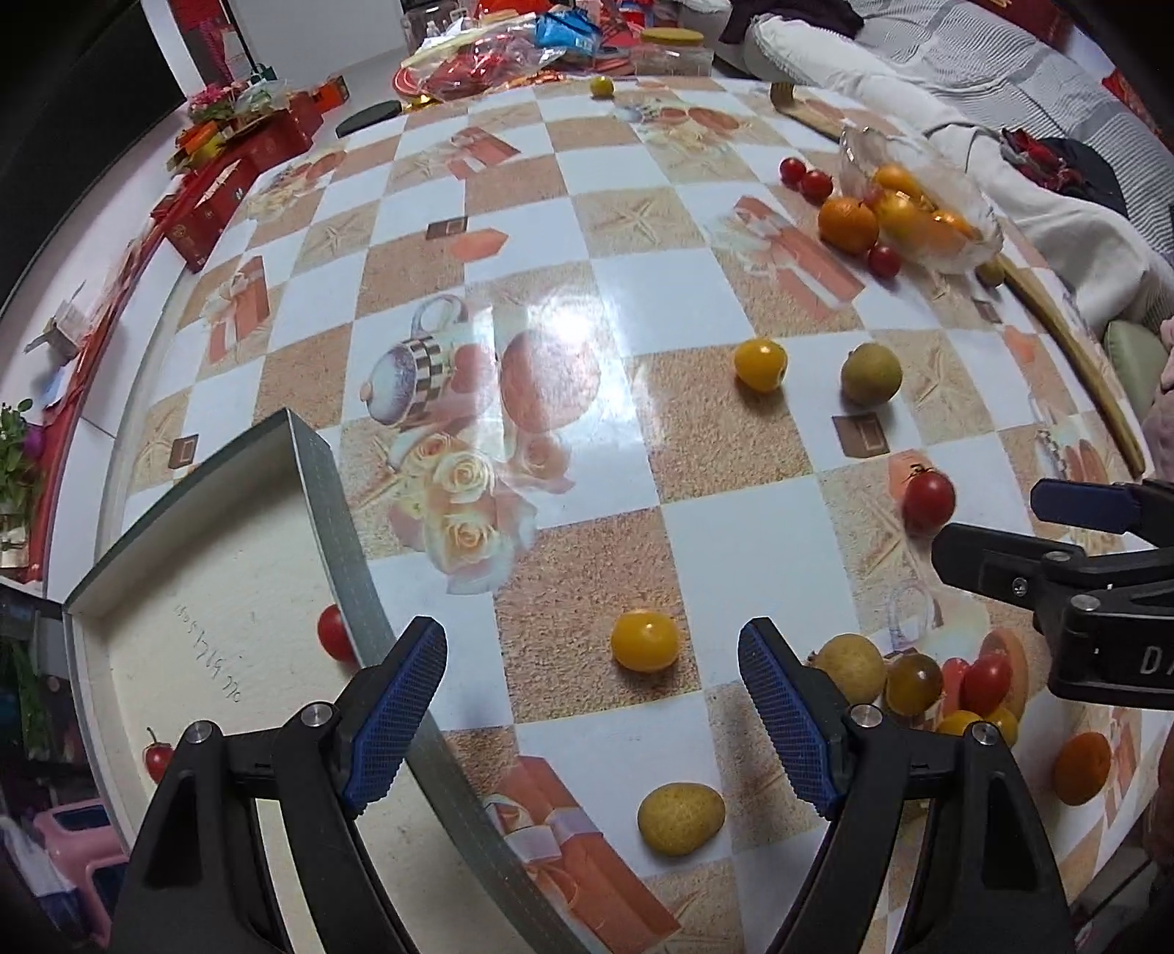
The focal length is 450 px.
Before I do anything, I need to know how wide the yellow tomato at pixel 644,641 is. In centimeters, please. About 2.2 centimeters across.
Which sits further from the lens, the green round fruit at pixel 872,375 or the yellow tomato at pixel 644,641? The green round fruit.
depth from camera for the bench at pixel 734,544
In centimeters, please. The bench at pixel 734,544 sits about 15.4 centimeters away.
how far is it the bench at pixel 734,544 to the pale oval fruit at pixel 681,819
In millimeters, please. 94 millimeters or so.
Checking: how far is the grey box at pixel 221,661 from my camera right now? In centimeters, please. 13.8 centimeters.
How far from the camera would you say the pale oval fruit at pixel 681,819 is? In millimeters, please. It's roughly 107 millimeters from the lens.
